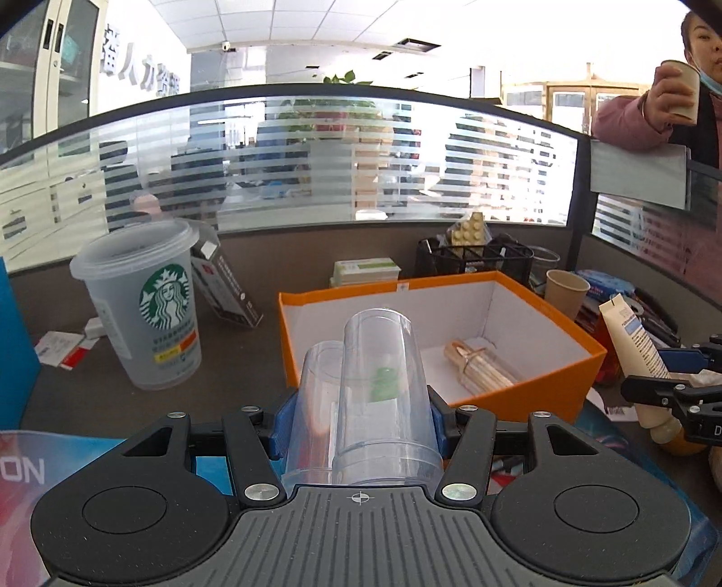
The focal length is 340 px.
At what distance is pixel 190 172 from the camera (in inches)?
16.25

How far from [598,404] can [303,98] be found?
573 millimetres

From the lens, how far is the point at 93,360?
0.38 metres

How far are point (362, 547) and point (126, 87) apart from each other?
297.7 cm

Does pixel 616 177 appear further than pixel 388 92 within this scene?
Yes

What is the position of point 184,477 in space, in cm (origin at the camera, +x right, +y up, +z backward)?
(-3.8, -3.6, -5.9)

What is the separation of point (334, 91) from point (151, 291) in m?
0.36

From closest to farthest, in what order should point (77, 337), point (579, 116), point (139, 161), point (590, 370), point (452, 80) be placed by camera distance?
point (590, 370), point (139, 161), point (77, 337), point (579, 116), point (452, 80)

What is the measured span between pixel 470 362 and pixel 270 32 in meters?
4.69

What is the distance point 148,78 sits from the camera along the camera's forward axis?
6.645 feet

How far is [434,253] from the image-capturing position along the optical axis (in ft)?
1.60

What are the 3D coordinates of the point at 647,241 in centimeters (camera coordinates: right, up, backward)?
(54.9, 13.4, -46.4)

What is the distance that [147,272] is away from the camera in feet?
0.93

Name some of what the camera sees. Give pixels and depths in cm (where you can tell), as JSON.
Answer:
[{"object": "orange box", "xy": [509, 398], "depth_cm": 22.8}, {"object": "frosted glass partition", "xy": [315, 157]}, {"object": "clear plastic container", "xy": [374, 375]}]

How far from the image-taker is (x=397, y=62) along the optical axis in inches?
169.29

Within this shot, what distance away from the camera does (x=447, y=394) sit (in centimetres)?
36.6

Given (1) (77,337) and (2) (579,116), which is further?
(2) (579,116)

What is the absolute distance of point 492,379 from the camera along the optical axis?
1.115 feet
